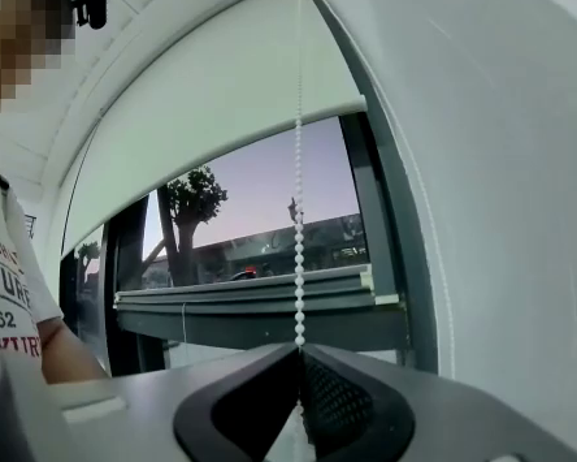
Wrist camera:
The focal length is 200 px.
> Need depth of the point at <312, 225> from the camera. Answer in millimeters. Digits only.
347
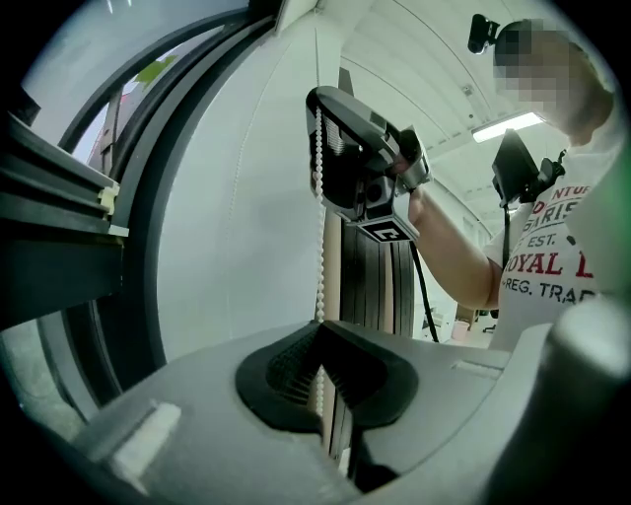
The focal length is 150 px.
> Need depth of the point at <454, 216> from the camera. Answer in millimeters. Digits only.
2633
